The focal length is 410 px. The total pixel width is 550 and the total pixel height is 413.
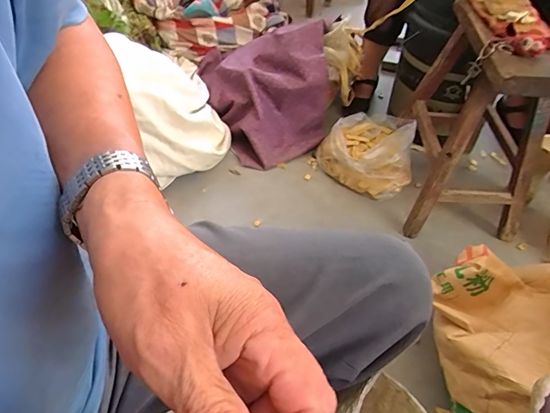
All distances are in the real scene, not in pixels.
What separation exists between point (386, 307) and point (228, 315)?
0.246 m

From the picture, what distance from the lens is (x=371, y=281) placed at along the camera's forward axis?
37.2 cm

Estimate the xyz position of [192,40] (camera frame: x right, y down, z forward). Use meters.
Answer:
(-0.304, -0.612, 1.501)

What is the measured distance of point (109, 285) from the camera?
0.162 meters

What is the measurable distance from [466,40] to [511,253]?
0.509 meters

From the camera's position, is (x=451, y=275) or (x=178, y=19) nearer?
(x=451, y=275)

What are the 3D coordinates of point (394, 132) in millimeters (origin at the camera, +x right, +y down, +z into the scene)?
(333, -204, 1128)

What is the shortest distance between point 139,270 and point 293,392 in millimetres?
76

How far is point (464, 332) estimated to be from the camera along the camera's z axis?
0.667m

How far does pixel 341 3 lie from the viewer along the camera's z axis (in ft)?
6.546

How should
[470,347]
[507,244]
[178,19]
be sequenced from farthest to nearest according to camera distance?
1. [178,19]
2. [507,244]
3. [470,347]

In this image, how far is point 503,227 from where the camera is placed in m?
0.991

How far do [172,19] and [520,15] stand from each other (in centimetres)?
113.2

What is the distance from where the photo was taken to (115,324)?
157mm

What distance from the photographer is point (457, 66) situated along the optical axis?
93.7 centimetres

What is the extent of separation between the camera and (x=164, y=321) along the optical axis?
152 millimetres

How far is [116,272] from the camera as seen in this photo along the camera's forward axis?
0.162 m

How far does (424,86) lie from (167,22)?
3.112 feet

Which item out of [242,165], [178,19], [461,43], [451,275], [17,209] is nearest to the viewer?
[17,209]

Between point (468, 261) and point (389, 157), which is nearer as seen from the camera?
point (468, 261)

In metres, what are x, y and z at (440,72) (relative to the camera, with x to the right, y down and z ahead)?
(0.401, -0.326, 0.986)

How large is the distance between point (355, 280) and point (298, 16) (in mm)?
1822

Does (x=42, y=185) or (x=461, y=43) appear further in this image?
(x=461, y=43)
